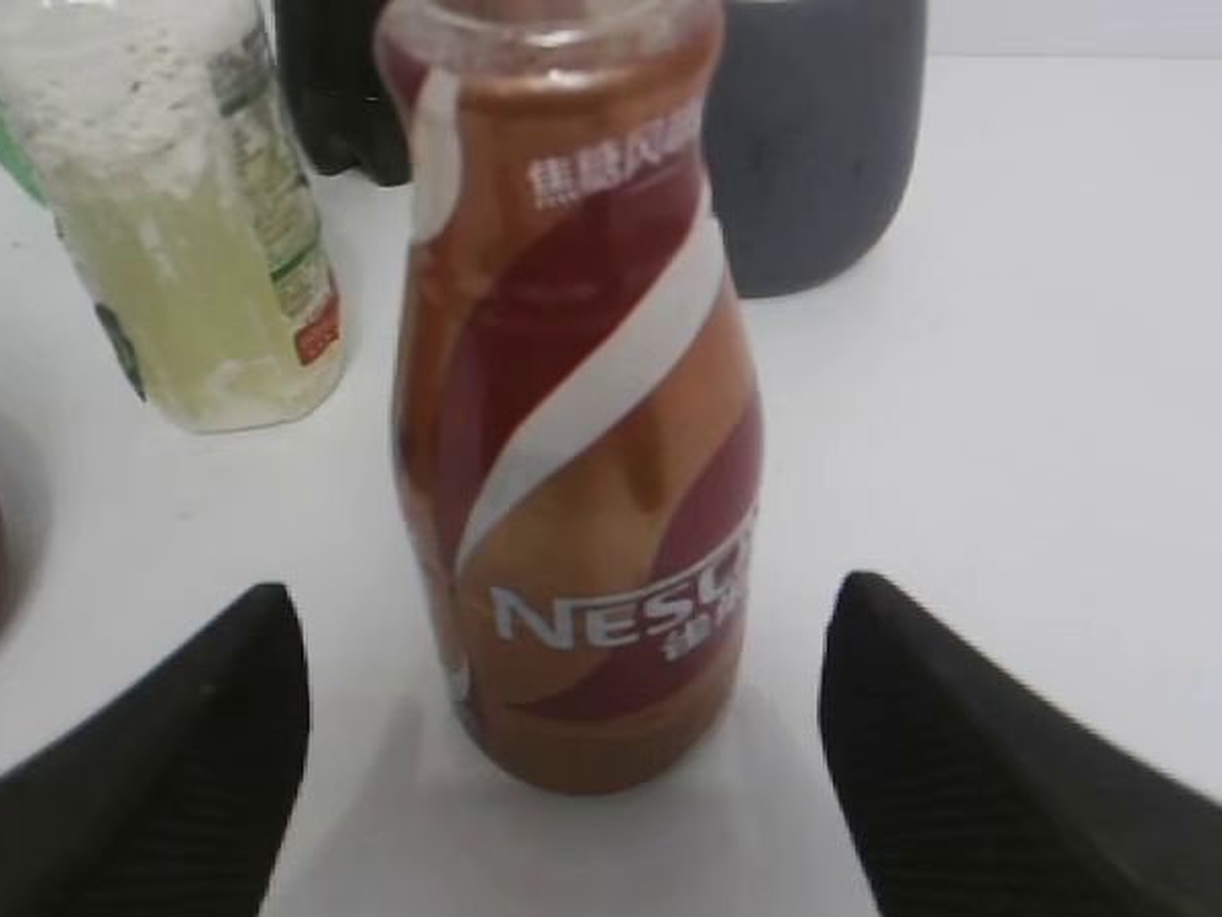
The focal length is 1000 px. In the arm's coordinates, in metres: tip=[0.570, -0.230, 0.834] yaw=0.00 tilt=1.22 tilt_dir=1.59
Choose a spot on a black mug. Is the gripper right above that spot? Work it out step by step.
Black mug: at (815, 96)
Spot straight below the gripper: (590, 890)
Error right in the picture ≈ 0.060 m
Error up in the picture ≈ 0.153 m
Picture right, in the arm's axes = (cos(yaw), sin(yaw)) = (cos(0.00), sin(0.00)) = (1.000, 0.000)
Picture up, in the arm's axes = (-sin(yaw), cos(yaw)) = (0.000, 1.000)
Move = error right × picture right + error up × picture up = 0.060 × (1.000, 0.000) + 0.153 × (0.000, 1.000) = (0.060, 0.153) m
New position = tip + move = (0.570, -0.230) + (0.060, 0.153) = (0.630, -0.077) m
Length of the move = √(0.060² + 0.153²) = 0.164 m
Lined up (within 0.02 m)? 0.164 ≥ 0.02, so no
